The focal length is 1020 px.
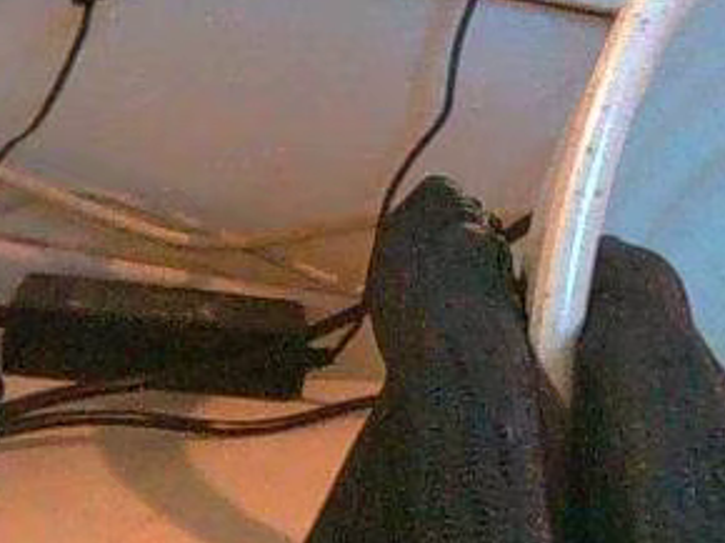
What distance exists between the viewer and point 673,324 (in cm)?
7.7

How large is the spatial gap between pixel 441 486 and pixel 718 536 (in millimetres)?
17

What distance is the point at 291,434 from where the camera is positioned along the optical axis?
450 millimetres

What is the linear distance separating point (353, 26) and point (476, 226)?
1.341 feet

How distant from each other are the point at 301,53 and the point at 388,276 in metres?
0.413

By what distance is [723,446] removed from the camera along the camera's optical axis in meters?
0.066

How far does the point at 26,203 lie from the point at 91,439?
140 millimetres

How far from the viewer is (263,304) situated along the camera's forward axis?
1.624 feet

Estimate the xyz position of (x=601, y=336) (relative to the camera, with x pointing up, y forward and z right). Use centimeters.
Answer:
(-0.5, 7.6, 1.8)

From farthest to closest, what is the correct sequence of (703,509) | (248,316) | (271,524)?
(248,316), (271,524), (703,509)

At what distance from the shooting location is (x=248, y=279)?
1.664 feet

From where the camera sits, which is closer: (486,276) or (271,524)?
(486,276)

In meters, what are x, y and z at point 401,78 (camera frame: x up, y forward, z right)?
(0.092, 0.486, 0.019)

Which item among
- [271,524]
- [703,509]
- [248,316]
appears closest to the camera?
[703,509]

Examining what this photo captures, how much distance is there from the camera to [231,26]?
0.482 meters

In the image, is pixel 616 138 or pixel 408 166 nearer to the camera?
pixel 616 138

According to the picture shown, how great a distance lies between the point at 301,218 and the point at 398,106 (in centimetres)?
7.3

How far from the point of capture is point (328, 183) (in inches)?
19.66

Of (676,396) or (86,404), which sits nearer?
(676,396)

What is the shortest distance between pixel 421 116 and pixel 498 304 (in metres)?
0.420

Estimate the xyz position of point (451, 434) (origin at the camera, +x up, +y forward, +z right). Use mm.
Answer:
(-11, 66, 6)

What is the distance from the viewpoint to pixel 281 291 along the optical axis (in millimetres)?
506

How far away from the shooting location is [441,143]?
49.3 centimetres
